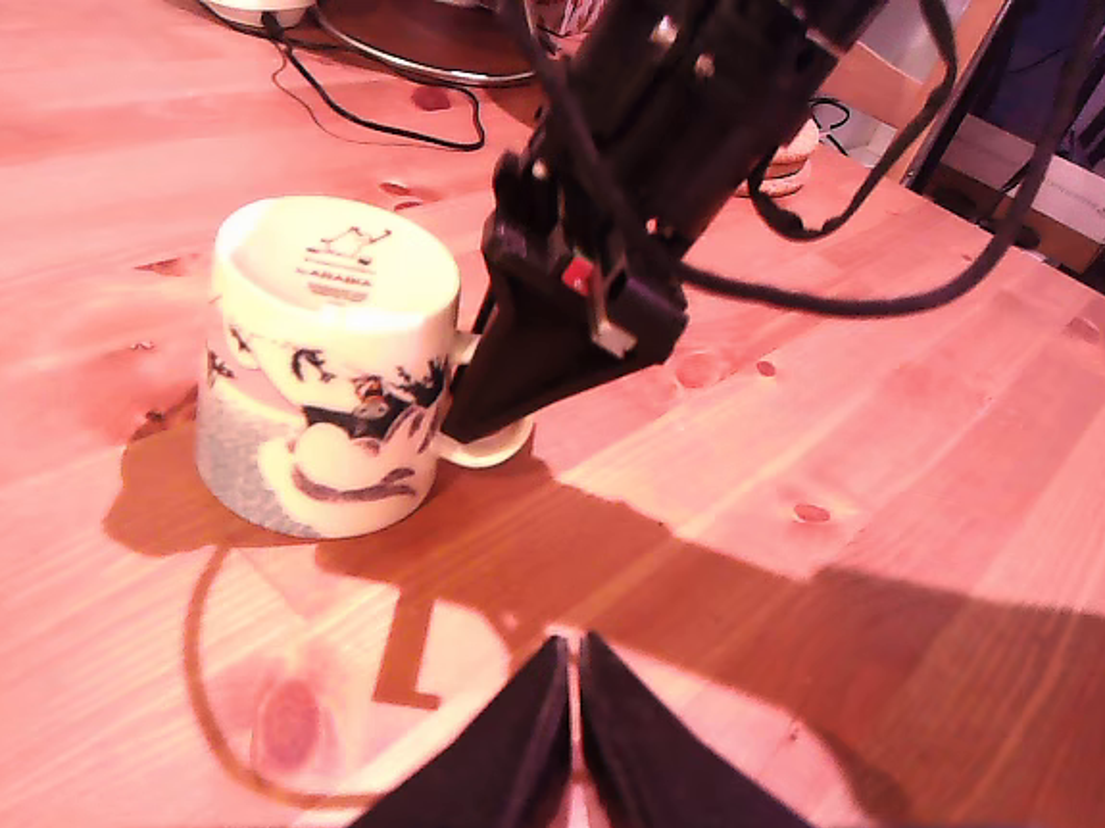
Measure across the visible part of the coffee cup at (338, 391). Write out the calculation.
True size ≈ 11.0 cm
Edges: (251, 205), (399, 520)
Size in pixels = √((399 - 251)² + (520 - 205)²) = 348 px
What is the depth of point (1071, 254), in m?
2.535
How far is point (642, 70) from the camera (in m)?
0.226
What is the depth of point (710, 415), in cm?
40.6
